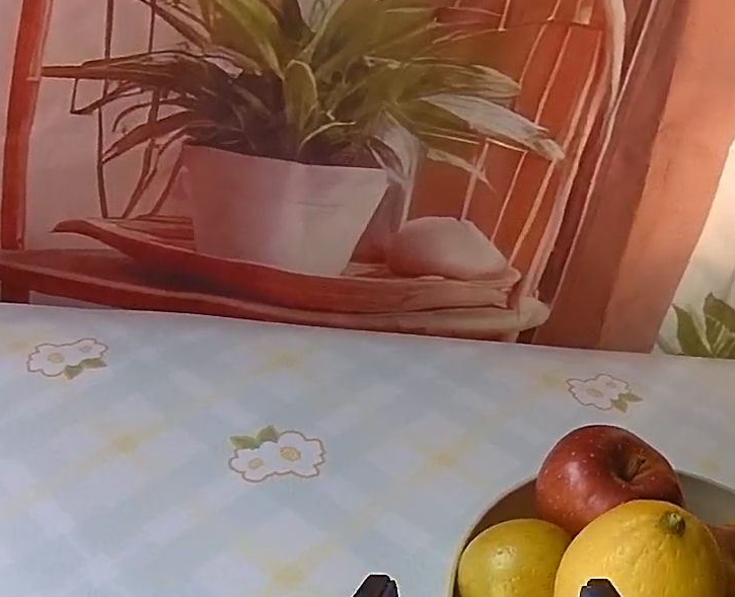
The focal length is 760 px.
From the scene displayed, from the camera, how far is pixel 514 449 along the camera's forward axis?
1.230 feet

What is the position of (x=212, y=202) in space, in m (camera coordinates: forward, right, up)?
(0.518, -0.108, 0.068)

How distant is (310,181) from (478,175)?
0.114 m

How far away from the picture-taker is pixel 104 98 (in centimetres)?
47.5

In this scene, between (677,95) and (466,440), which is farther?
(677,95)

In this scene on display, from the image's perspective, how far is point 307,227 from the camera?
52.7 cm

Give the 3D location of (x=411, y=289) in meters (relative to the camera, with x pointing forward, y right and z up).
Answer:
(0.556, 0.032, 0.007)

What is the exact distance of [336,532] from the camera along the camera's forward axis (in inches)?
12.25

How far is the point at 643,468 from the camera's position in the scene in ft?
0.924

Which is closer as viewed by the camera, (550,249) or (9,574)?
(9,574)

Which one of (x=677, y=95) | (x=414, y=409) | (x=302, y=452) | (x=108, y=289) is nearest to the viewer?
(x=302, y=452)

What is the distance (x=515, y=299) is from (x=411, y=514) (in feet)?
0.928

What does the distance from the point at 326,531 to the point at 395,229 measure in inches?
10.59

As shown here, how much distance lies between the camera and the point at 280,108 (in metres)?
0.486

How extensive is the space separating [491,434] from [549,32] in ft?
0.874

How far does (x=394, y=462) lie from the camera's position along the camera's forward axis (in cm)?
35.5

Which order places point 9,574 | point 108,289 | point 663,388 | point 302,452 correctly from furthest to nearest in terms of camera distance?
point 108,289
point 663,388
point 302,452
point 9,574

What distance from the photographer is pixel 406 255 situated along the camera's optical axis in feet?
1.781

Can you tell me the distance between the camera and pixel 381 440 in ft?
1.208

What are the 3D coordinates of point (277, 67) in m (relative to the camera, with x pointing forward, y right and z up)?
(0.473, -0.060, 0.149)

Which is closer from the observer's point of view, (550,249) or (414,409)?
(414,409)

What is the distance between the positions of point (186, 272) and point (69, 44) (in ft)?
0.610
